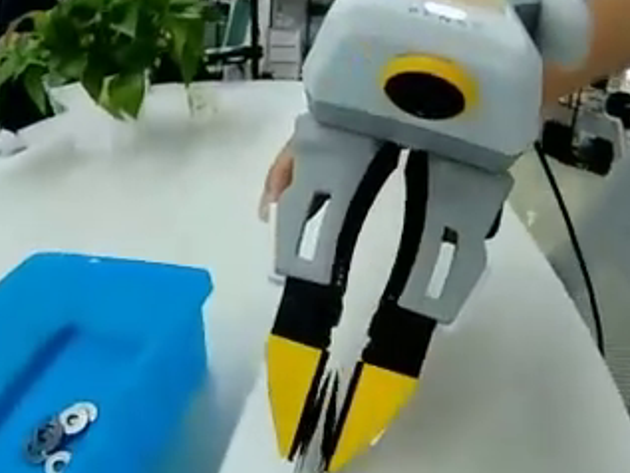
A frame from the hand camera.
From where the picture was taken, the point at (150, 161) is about 56.0 cm away.
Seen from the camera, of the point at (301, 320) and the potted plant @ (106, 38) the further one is the potted plant @ (106, 38).
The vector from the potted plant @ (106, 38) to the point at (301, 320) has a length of 56.1 cm.
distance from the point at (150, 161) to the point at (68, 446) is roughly 47.3 cm
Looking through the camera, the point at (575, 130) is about 415.4 cm away.
